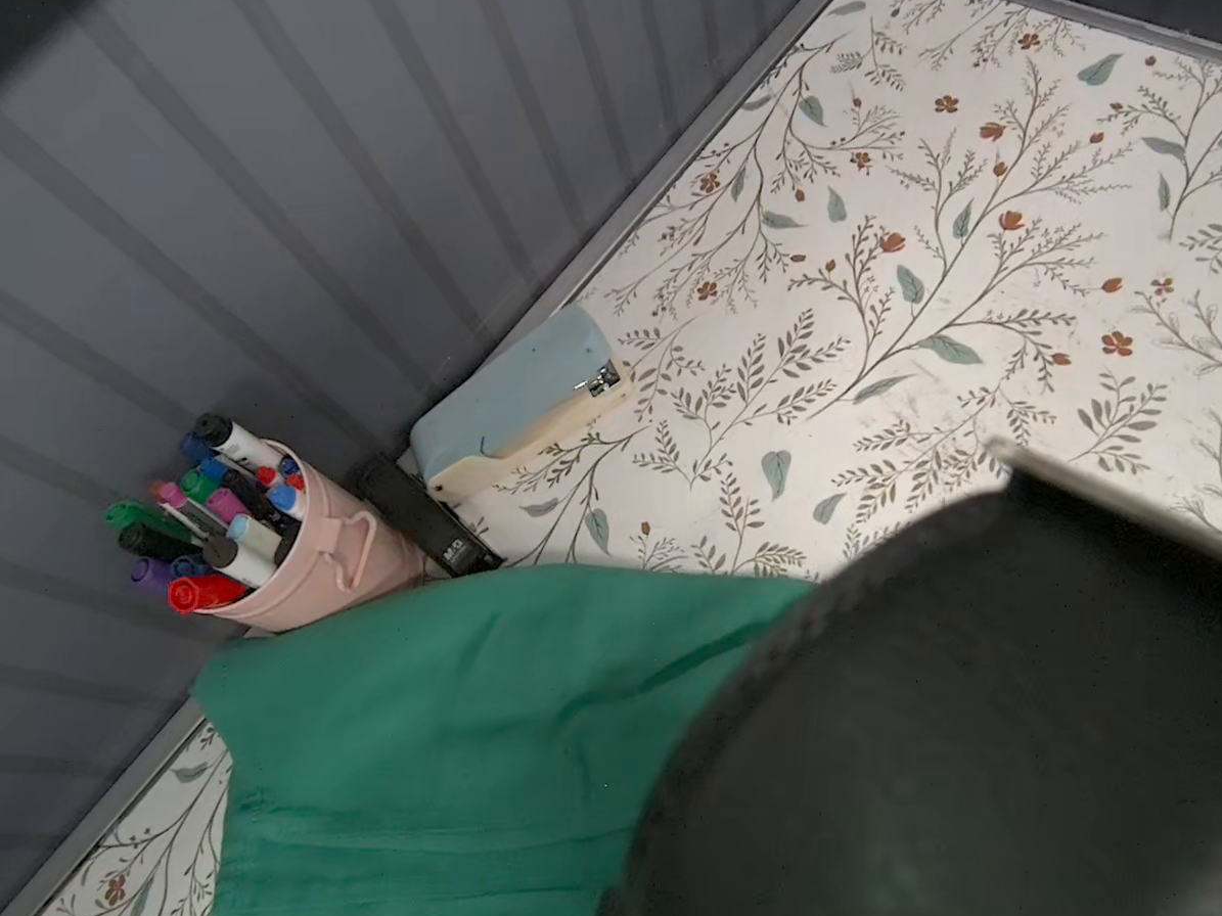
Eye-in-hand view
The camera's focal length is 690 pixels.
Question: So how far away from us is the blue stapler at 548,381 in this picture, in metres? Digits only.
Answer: 0.427

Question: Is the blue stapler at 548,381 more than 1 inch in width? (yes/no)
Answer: Yes.

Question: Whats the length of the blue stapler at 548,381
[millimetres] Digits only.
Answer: 142

